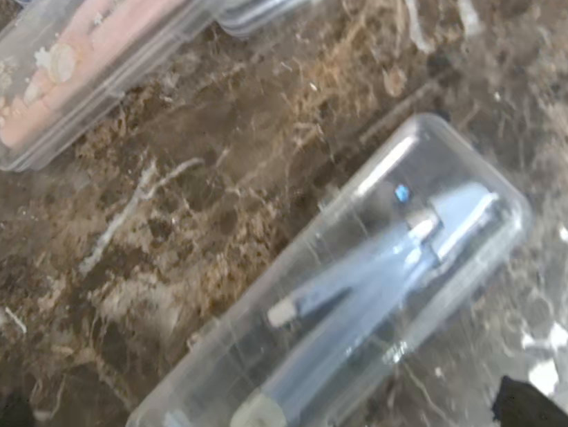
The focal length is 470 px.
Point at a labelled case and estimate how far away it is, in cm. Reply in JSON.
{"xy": [397, 253], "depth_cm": 13.6}
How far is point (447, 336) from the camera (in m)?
0.146
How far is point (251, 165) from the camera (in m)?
0.166
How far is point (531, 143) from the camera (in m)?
0.148
